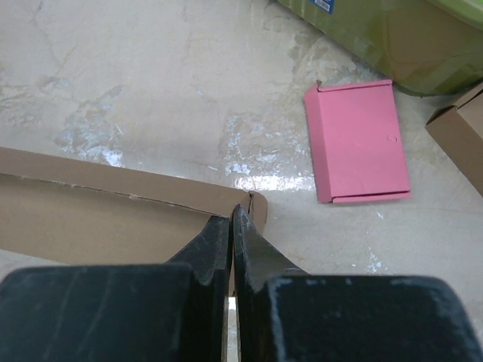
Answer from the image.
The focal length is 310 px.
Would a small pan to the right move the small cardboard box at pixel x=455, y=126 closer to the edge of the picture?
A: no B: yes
A: no
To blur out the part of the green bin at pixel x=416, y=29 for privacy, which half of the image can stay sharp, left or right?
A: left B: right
A: left
